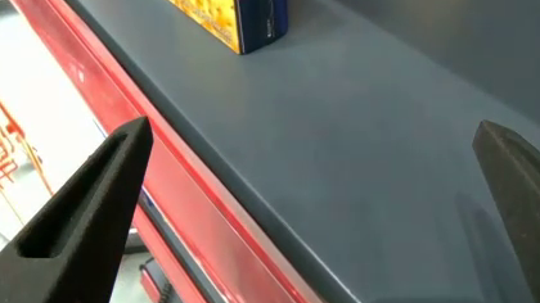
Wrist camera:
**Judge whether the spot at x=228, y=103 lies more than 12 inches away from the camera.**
no

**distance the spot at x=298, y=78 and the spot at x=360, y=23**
2.7 inches

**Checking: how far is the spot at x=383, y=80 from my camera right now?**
9.3 inches

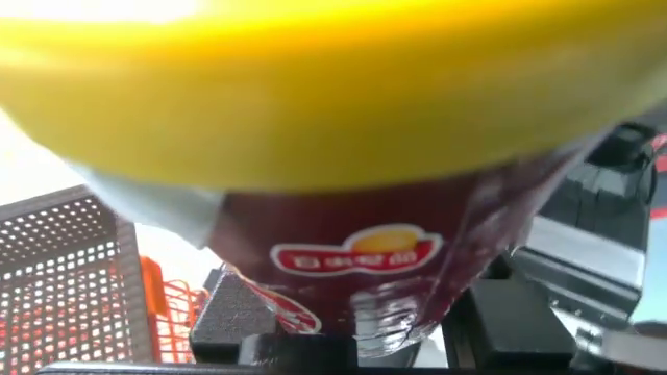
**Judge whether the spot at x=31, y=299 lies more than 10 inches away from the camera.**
yes

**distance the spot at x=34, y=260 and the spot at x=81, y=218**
3.1 inches

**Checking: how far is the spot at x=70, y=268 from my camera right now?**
15.2 inches

